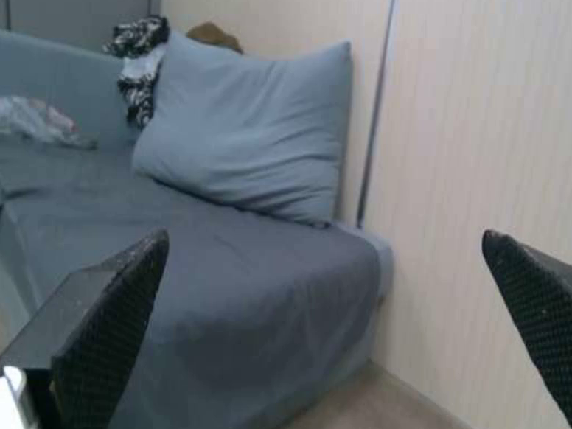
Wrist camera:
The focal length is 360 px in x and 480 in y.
depth of the spot at pixel [1, 101] (inches) = 49.1
farther from camera (the spot at pixel [405, 236] vs the spot at pixel [18, 246]) = spot at pixel [405, 236]
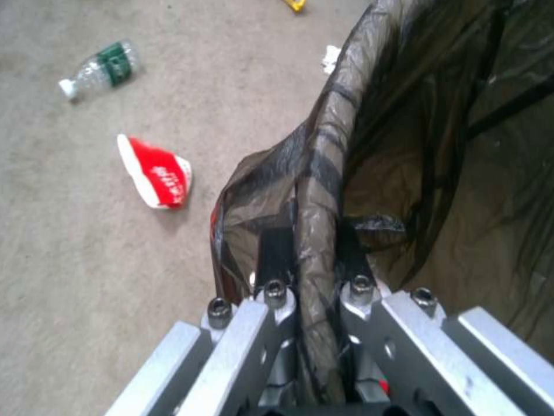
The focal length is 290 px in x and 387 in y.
depth of the spot at pixel [143, 75] (inches) = 28.5
farther from camera (the spot at pixel [362, 321] vs the spot at pixel [169, 90]) = spot at pixel [169, 90]
